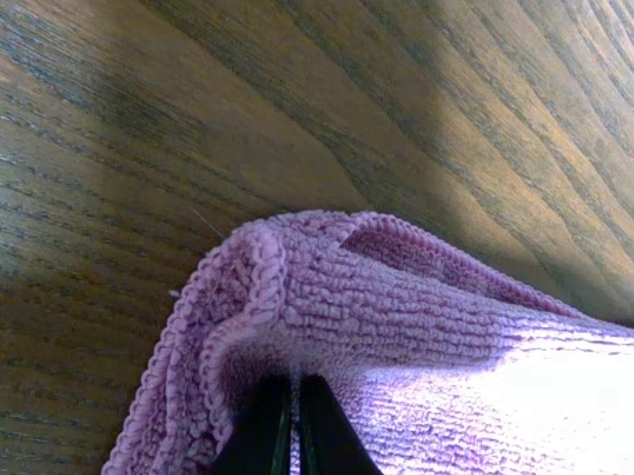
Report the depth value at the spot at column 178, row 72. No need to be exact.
Approximately 8 cm.
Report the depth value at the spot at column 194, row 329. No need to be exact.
Approximately 8 cm.
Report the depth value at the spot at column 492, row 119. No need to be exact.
Approximately 12 cm.
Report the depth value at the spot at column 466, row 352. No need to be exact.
Approximately 11 cm.
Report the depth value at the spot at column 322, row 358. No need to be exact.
Approximately 9 cm.
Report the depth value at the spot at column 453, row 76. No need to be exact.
Approximately 11 cm.
